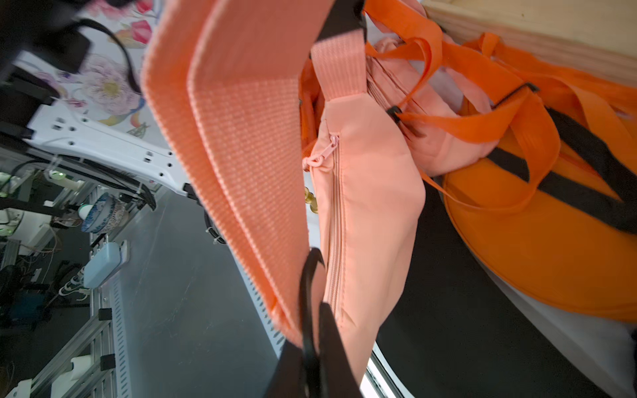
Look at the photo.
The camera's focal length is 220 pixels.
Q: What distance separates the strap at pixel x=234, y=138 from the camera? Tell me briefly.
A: The estimated depth of the strap at pixel x=234, y=138 from the camera is 6.2 cm.
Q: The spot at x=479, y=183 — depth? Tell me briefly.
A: The range from the camera to the spot at x=479, y=183 is 30.1 cm.
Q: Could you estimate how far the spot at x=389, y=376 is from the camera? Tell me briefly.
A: From where the picture was taken, the spot at x=389, y=376 is about 29.1 cm away.
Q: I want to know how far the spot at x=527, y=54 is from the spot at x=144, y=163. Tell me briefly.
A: Between the spot at x=527, y=54 and the spot at x=144, y=163, the distance is 59.9 cm.
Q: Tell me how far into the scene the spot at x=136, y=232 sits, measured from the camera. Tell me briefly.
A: Looking through the camera, the spot at x=136, y=232 is about 65.2 cm away.
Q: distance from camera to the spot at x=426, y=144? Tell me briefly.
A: The camera sees the spot at x=426, y=144 at a depth of 30.1 cm.
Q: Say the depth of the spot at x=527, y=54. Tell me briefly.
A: The camera sees the spot at x=527, y=54 at a depth of 33.9 cm.
